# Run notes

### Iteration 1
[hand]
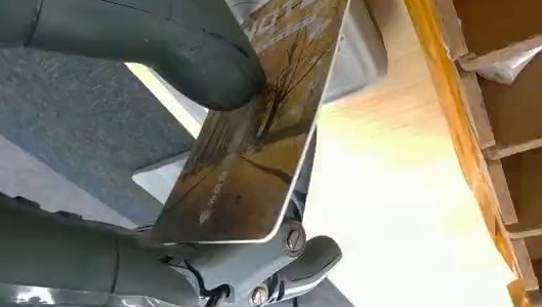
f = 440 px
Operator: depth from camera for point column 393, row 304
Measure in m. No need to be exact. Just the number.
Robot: 0.4
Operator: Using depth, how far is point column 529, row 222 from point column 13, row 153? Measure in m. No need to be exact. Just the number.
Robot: 1.6
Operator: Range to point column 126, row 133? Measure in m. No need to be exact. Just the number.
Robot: 1.4
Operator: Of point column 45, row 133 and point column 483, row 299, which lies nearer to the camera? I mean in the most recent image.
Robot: point column 483, row 299
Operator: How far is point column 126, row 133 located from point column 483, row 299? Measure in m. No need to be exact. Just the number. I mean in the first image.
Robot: 1.2

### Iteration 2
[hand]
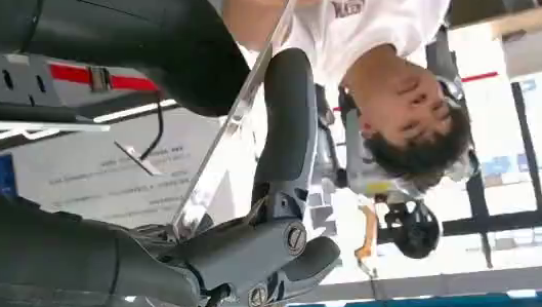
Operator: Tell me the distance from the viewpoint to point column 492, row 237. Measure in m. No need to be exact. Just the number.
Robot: 5.2
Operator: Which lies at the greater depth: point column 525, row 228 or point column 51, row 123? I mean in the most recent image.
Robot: point column 525, row 228

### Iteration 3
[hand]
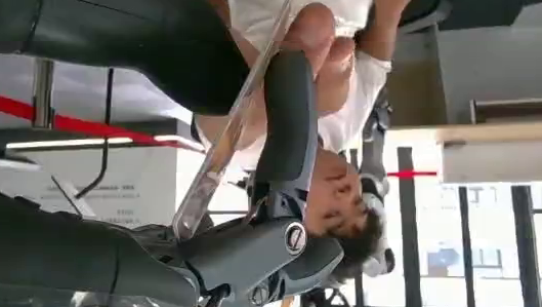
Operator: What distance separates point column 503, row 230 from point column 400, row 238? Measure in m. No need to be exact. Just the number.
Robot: 1.1

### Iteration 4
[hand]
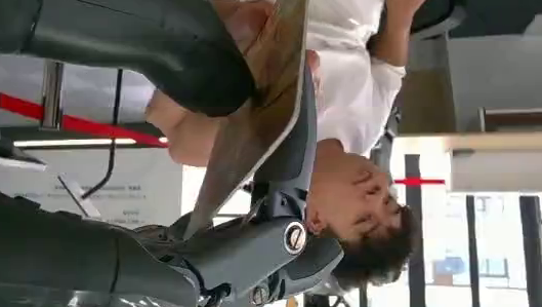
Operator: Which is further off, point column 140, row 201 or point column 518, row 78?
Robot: point column 140, row 201
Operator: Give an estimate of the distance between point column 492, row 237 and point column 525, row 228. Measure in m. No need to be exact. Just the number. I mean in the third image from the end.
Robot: 0.4
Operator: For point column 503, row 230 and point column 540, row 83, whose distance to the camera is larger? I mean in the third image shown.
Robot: point column 503, row 230
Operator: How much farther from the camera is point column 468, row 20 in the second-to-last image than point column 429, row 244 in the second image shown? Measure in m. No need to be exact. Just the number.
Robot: 1.0
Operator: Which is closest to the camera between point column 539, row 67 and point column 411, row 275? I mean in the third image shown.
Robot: point column 539, row 67
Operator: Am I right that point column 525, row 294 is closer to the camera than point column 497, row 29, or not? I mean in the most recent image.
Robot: nope
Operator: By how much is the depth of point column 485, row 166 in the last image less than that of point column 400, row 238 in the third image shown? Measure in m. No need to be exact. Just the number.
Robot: 2.8
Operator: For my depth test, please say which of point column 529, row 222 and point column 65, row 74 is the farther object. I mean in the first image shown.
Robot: point column 65, row 74
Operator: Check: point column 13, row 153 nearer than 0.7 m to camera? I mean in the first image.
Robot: nope
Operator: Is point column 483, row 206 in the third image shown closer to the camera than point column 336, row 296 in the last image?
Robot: nope
